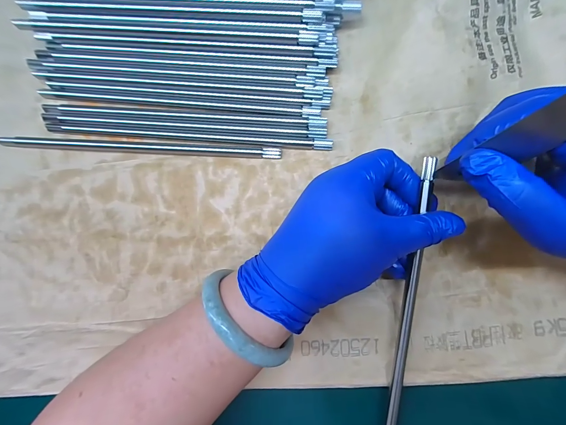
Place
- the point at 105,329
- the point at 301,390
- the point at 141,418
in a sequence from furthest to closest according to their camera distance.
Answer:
the point at 105,329 > the point at 301,390 > the point at 141,418

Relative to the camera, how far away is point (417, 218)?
0.154m

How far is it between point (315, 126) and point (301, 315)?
135 mm

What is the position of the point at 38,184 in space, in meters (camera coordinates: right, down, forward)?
(-0.204, -0.024, 0.235)

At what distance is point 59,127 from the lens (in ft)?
0.775

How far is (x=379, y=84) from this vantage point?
0.655 ft

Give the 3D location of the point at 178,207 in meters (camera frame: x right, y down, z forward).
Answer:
(-0.083, -0.005, 0.225)

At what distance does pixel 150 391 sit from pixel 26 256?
169mm

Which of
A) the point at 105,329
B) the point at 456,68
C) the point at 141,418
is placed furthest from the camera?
the point at 105,329

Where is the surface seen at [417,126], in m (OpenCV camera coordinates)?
(0.092, -0.059, 0.191)

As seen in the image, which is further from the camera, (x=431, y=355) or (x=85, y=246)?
(x=85, y=246)

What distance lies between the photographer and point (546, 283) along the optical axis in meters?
0.193

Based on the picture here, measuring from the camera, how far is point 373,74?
20.5 centimetres

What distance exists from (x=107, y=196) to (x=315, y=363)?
0.686 feet

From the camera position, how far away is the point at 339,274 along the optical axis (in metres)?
0.146

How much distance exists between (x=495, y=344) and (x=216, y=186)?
22.9cm

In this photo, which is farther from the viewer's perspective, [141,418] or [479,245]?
[479,245]

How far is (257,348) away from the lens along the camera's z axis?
147mm

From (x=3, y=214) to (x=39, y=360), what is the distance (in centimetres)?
12.2

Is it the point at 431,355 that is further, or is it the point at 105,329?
the point at 105,329

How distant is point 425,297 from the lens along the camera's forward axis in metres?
0.199

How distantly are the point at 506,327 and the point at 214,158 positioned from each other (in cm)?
24.1

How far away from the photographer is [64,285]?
227 mm
